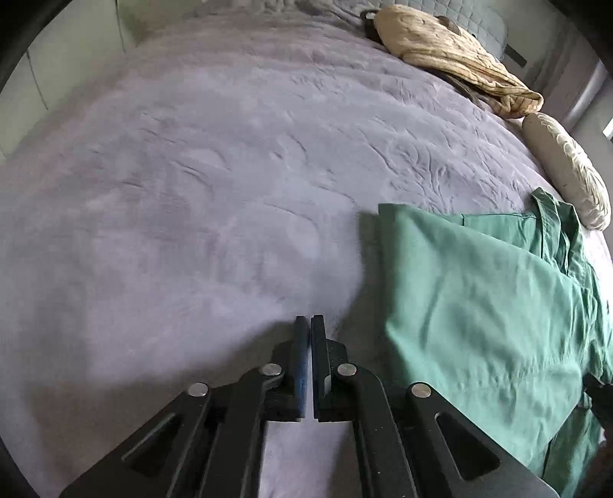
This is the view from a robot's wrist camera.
> From this vantage point, how far off is the point at column 462, row 285? Tell me briefly.
The camera is 129 millimeters from the point at column 462, row 285.
> what depth is the point at column 330, row 180 at
Tell me briefly.
Roughly 169 millimeters from the viewpoint.
> Compute the depth of the point at column 214, row 76 in camera coordinates. Tell me briefly.
The camera is 236 millimeters from the point at column 214, row 76.
> What's the z-distance of the point at column 390, row 338 from the camera? Tell me briefly.
Looks like 111 millimeters.
> Please report the distance between the lens and the point at column 205, row 190. Tell me briefly.
Somewhere near 162 millimeters.
> Which object, the point at column 136, row 300 or the point at column 115, row 198, has more distance to the camera? Tell me briefly.
The point at column 115, row 198.
